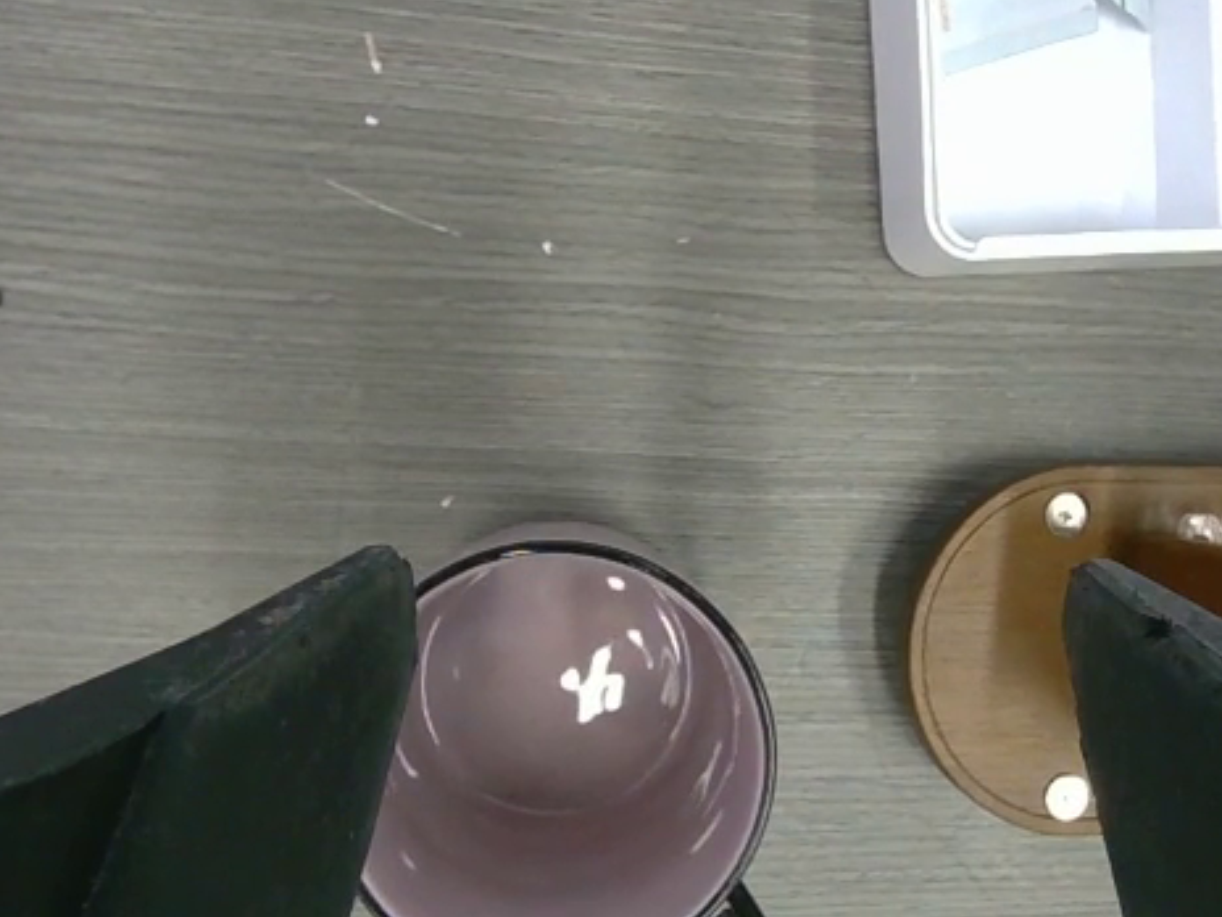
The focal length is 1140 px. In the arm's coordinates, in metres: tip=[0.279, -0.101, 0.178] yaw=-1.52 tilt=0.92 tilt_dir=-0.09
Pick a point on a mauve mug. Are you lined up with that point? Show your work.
Mauve mug: at (572, 812)
Where the gripper would land, going straight down: (634, 529)
Gap right in the image ≈ -0.016 m
Gap up in the image ≈ -0.073 m
Image right, in the arm's axes = (cos(yaw), sin(yaw)) = (cos(-1.52), sin(-1.52)) = (0.051, -0.999)
Image up, in the arm's axes = (-sin(yaw), cos(yaw)) = (0.999, 0.051)
Move = gap right × image right + gap up × image up = -0.016 × (0.051, -0.999) + (-0.073) × (0.999, 0.051) = (-0.074, 0.012) m
Target = tip + move = (0.279, -0.101) + (-0.074, 0.012) = (0.205, -0.089) m
Length of the move = √((-0.074)² + 0.012²) = 0.075 m
Lined up (within 0.02 m)? 0.075 ≥ 0.02, so no
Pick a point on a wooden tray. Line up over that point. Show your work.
Wooden tray: at (991, 699)
Where the gripper would land, going straight down: (634, 529)
Gap right in the image ≈ 0.093 m
Gap up in the image ≈ -0.045 m
Image right, in the arm's axes = (cos(yaw), sin(yaw)) = (cos(-1.52), sin(-1.52)) = (0.051, -0.999)
Image up, in the arm's axes = (-sin(yaw), cos(yaw)) = (0.999, 0.051)
Move = gap right × image right + gap up × image up = 0.093 × (0.051, -0.999) + (-0.045) × (0.999, 0.051) = (-0.040, -0.095) m
Target = tip + move = (0.279, -0.101) + (-0.040, -0.095) = (0.239, -0.196) m
Length of the move = √((-0.040)² + (-0.095)²) = 0.103 m
Lined up to begin with (within 0.02 m)? 0.103 ≥ 0.02, so no
